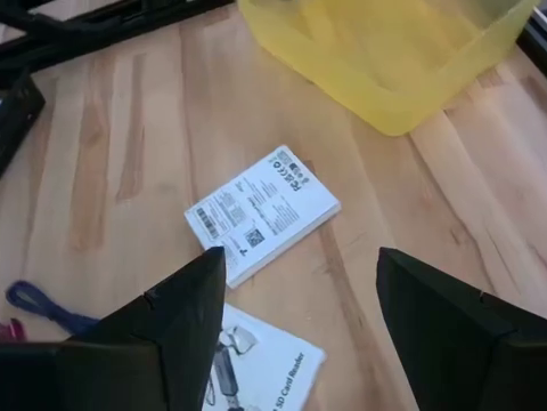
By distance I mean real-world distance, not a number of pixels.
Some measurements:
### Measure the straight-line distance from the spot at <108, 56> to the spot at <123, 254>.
32.2 cm

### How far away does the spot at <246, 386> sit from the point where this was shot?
25.7 cm

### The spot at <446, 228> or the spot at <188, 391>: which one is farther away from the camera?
the spot at <446, 228>

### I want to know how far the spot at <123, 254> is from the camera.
35.3 cm

